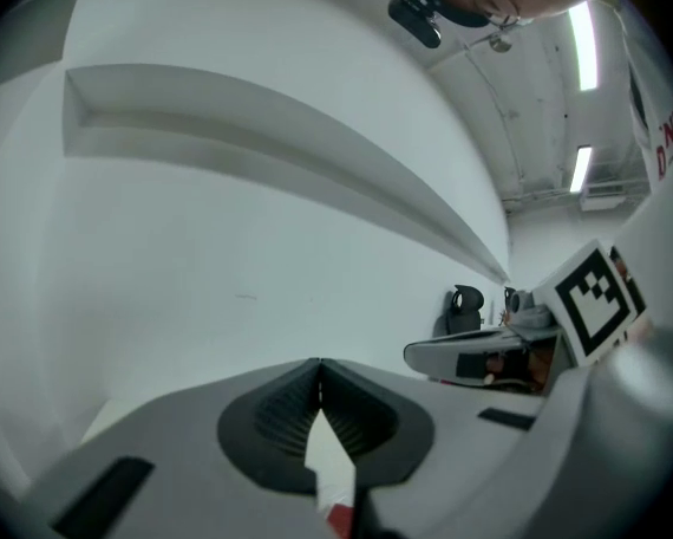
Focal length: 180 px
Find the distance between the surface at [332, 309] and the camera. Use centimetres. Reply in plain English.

The range from the camera to the surface at [332, 309] is 52.3 centimetres.

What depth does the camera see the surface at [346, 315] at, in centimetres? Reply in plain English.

The camera sees the surface at [346, 315] at a depth of 55.4 centimetres.

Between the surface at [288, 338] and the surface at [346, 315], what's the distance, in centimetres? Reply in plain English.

The vector from the surface at [288, 338] to the surface at [346, 315] has a length of 19.8 centimetres.

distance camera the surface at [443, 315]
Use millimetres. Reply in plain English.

The depth of the surface at [443, 315] is 997 millimetres.

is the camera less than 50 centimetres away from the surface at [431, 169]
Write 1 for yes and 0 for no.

0

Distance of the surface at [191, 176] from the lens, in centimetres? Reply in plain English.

The range from the camera to the surface at [191, 176] is 31.1 centimetres.

